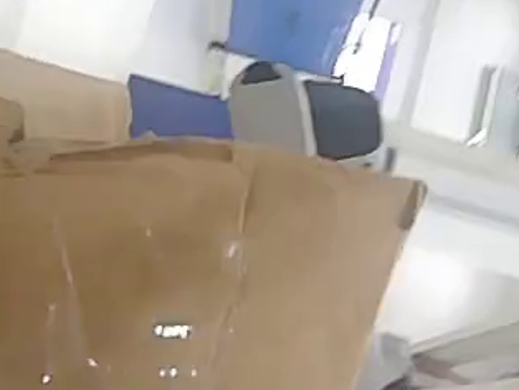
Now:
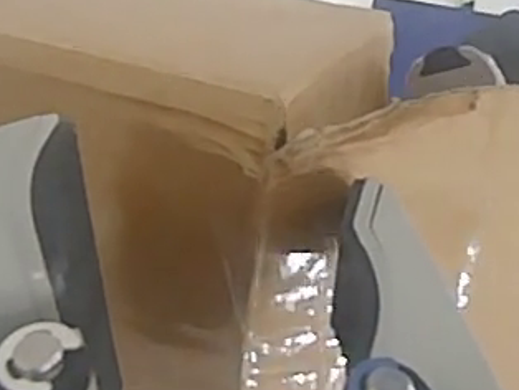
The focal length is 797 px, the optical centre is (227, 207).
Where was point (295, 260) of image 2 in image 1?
moved
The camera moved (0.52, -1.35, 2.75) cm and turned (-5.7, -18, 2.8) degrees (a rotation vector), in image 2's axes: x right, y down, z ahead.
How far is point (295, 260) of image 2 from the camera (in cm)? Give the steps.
Match in image 1: it moved, so can't triangulate
Estimated depth ≈ 13.5 cm
